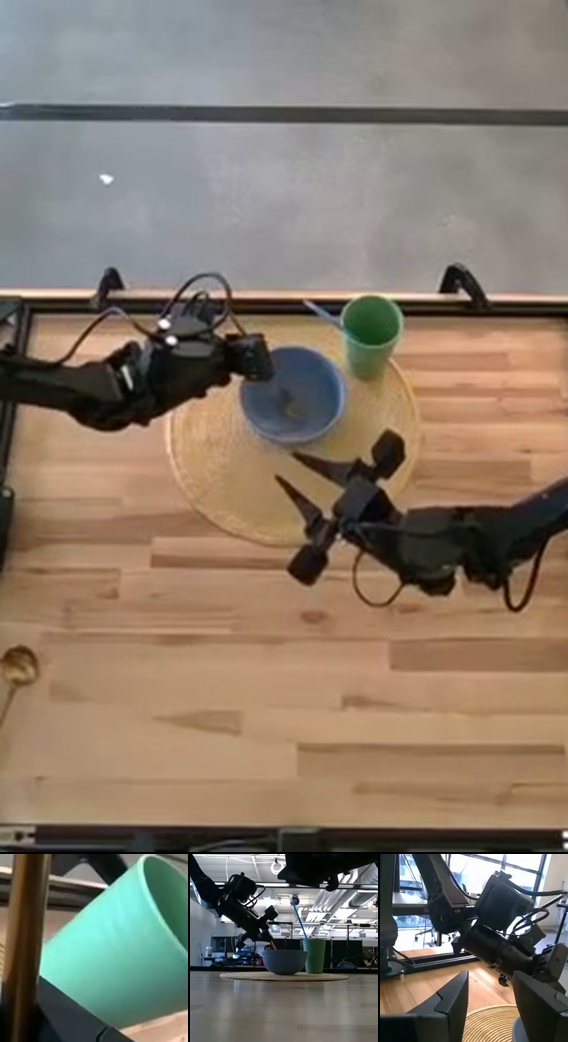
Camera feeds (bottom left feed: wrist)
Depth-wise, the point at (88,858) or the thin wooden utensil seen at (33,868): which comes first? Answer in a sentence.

Between the point at (88,858) and the thin wooden utensil seen at (33,868), the one that comes first in depth is the thin wooden utensil seen at (33,868).

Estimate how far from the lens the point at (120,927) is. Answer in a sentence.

Judging by eye, the point at (120,927) is 222 mm from the camera.

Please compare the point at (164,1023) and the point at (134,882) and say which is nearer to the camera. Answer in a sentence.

In the depth comparison of the point at (164,1023) and the point at (134,882), the closer one is the point at (134,882).

